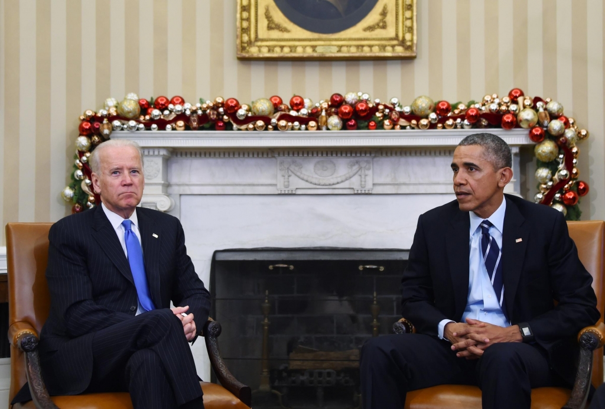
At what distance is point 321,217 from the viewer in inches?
146

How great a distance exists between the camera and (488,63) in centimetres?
371

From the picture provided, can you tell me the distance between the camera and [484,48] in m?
3.71

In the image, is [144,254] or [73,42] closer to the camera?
[144,254]

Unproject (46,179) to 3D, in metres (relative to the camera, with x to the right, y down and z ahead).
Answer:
(-1.57, -0.15, 3.76)

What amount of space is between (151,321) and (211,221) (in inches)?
70.3

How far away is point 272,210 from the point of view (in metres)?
3.73

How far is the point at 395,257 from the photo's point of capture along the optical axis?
357 cm

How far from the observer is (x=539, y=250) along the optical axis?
7.31ft

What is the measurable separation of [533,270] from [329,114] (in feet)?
5.38

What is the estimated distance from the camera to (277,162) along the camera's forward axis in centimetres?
367

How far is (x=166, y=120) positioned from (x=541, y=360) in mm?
2377

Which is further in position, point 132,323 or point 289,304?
point 289,304

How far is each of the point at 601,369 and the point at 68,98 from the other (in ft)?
10.5

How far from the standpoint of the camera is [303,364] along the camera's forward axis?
140 inches

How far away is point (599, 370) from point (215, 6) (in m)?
2.87

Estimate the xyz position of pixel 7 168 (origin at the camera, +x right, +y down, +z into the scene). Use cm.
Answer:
(-181, -22, 376)

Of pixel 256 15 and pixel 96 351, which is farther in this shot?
pixel 256 15

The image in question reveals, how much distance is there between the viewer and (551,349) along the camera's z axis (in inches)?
82.3

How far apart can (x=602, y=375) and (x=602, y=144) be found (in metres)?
1.80

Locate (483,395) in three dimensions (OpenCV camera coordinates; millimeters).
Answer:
(570, 602, 1927)
